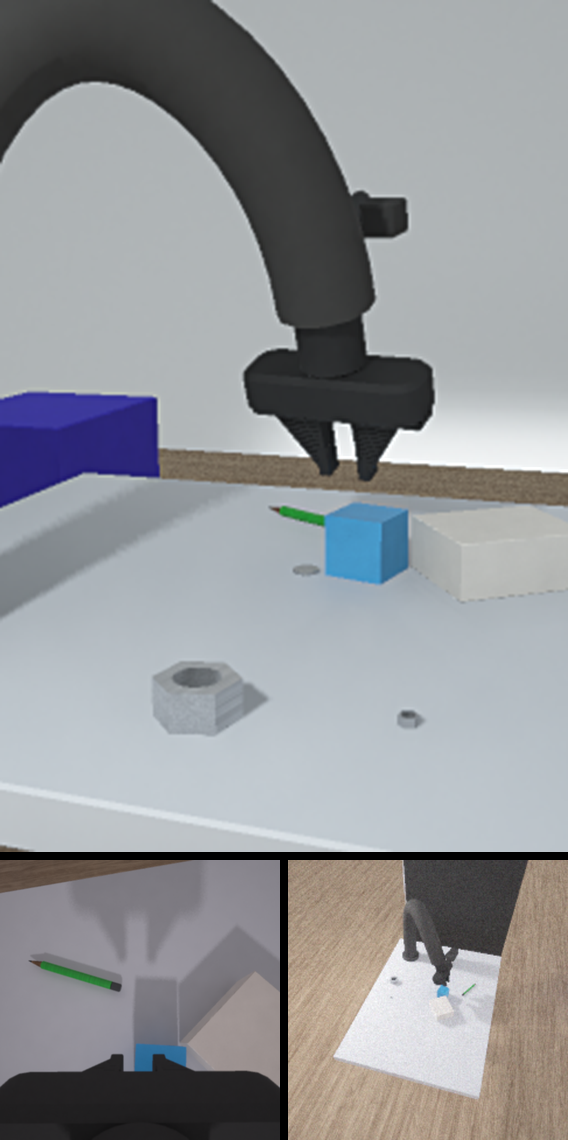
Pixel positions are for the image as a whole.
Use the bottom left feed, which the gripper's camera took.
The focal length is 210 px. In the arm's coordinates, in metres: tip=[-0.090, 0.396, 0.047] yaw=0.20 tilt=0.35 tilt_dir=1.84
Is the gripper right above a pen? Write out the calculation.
Pen: pixel (78, 975)
Going straight down, the gripper lands at: (138, 1060)
Offset right in the picture ≈ -0.064 m
Offset up in the picture ≈ 0.085 m
Picture right, in the arm's axes = (cos(yaw), sin(yaw)) = (cos(0.20), sin(0.20)) = (0.980, 0.199)
Picture up, in the arm's axes = (-sin(yaw), cos(yaw)) = (-0.199, 0.980)
Move = offset right × picture right + offset up × picture up = -0.064 × (0.980, 0.199) + 0.085 × (-0.199, 0.980) = (-0.080, 0.071) m
New position = tip + move = (-0.090, 0.396) + (-0.080, 0.071) = (-0.170, 0.467) m
Length of the move = √((-0.080)² + 0.071²) = 0.107 m
Lined up (within 0.02 m)? 0.107 ≥ 0.02, so no
